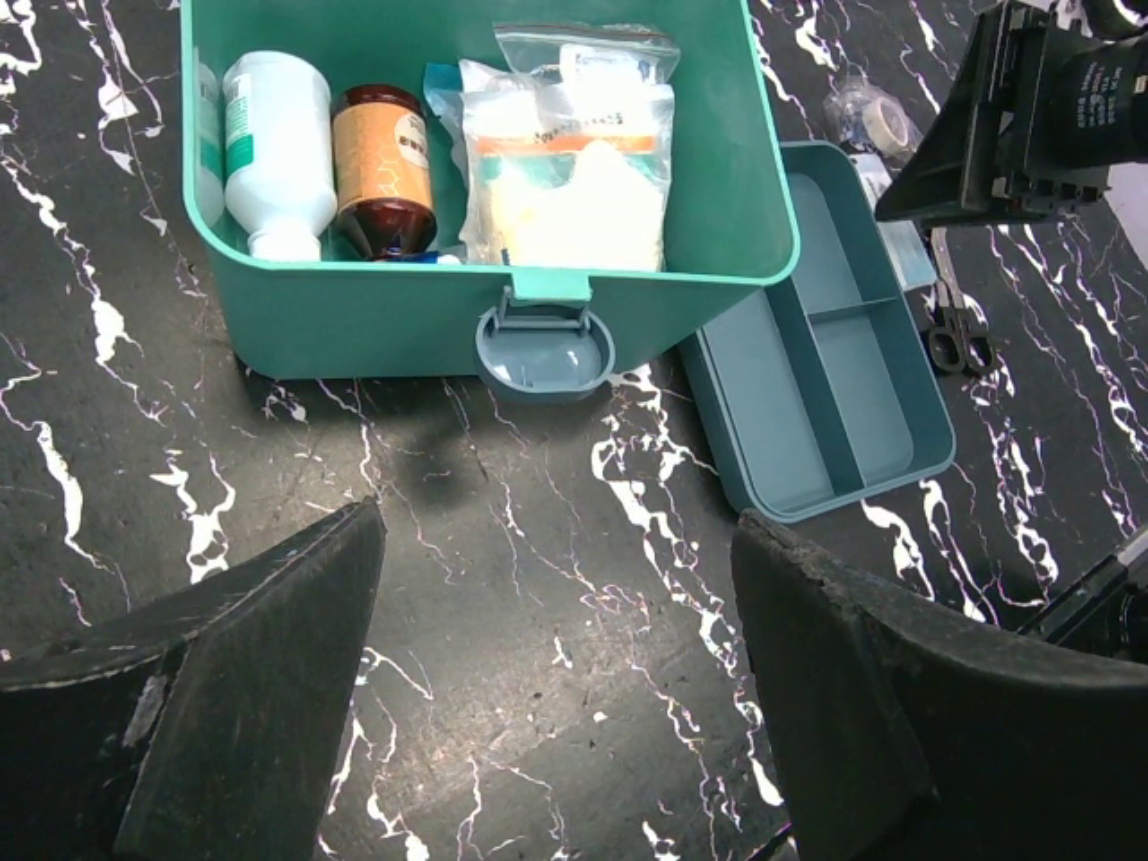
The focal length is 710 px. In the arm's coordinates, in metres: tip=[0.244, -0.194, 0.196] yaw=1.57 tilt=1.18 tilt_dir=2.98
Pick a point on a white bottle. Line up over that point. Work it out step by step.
White bottle: pixel (280, 174)
Going straight down, the gripper lands at: (405, 582)
Gap right in the image ~ -0.071 m
Gap up in the image ~ 0.159 m
Image right, in the arm's axes = (cos(yaw), sin(yaw)) = (cos(1.57), sin(1.57)) = (0.001, 1.000)
Image up, in the arm's axes = (-sin(yaw), cos(yaw)) = (-1.000, 0.001)
Move = gap right * image right + gap up * image up = -0.071 * (0.001, 1.000) + 0.159 * (-1.000, 0.001) = (-0.159, -0.071) m
Target = tip + move = (0.244, -0.194) + (-0.159, -0.071) = (0.085, -0.265) m
Length of the move = sqrt((-0.159)**2 + (-0.071)**2) = 0.174 m
Lined up already (within 0.02 m)? 0.174 >= 0.02, so no
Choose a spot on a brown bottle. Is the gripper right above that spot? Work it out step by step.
Brown bottle: pixel (388, 223)
Going straight down, the gripper lands at: (405, 582)
Gap right in the image ~ -0.025 m
Gap up in the image ~ 0.149 m
Image right, in the arm's axes = (cos(yaw), sin(yaw)) = (cos(1.57), sin(1.57)) = (0.001, 1.000)
Image up, in the arm's axes = (-sin(yaw), cos(yaw)) = (-1.000, 0.001)
Move = gap right * image right + gap up * image up = -0.025 * (0.001, 1.000) + 0.149 * (-1.000, 0.001) = (-0.149, -0.025) m
Target = tip + move = (0.244, -0.194) + (-0.149, -0.025) = (0.095, -0.219) m
Length of the move = sqrt((-0.149)**2 + (-0.025)**2) = 0.151 m
Lined up (within 0.02 m)? 0.151 >= 0.02, so no
